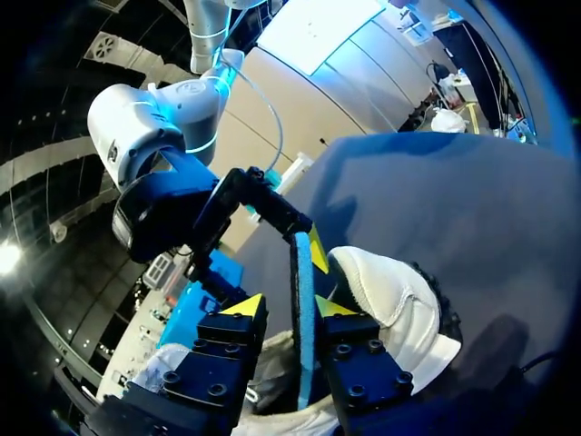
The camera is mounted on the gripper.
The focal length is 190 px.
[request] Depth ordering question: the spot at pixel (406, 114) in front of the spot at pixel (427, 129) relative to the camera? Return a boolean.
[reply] false
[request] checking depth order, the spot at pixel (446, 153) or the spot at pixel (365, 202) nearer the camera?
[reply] Between the spot at pixel (446, 153) and the spot at pixel (365, 202), the lens is nearest to the spot at pixel (446, 153).
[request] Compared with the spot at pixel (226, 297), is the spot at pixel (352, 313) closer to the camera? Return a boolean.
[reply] true
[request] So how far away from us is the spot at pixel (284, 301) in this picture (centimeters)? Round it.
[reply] Seen from the camera, the spot at pixel (284, 301) lies at a depth of 33 centimeters.
